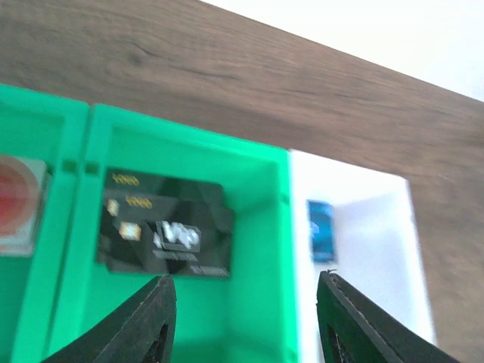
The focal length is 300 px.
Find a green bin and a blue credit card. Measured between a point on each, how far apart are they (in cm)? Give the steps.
Green bin: pixel (236, 319), depth ≈ 20.9 cm
Blue credit card: pixel (320, 211), depth ≈ 28.6 cm
Offset across the image ≈ 10.5 cm
Depth offset = 28.6 - 20.9 = 7.7 cm
Total distance = √(offset across the image² + depth offset²) = √(10.5² + 7.7²) = 13.0 cm
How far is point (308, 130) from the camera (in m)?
0.329
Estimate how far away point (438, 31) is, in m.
0.386
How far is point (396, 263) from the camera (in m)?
0.238
